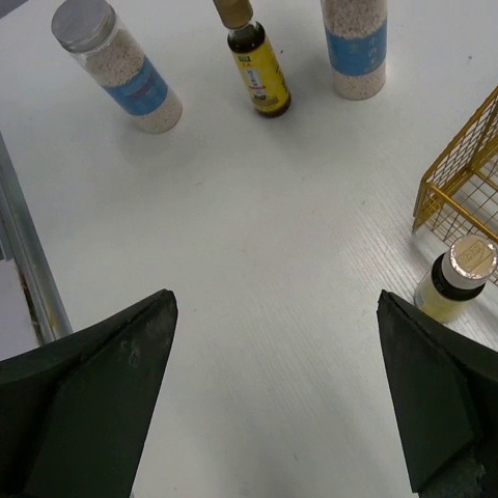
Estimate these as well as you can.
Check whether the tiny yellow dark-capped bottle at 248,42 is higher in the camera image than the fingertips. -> Yes.
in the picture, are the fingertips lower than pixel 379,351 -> No.
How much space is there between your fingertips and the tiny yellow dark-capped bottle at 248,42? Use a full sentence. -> The gap between the jaw tips and the tiny yellow dark-capped bottle at 248,42 is about 0.307 m.
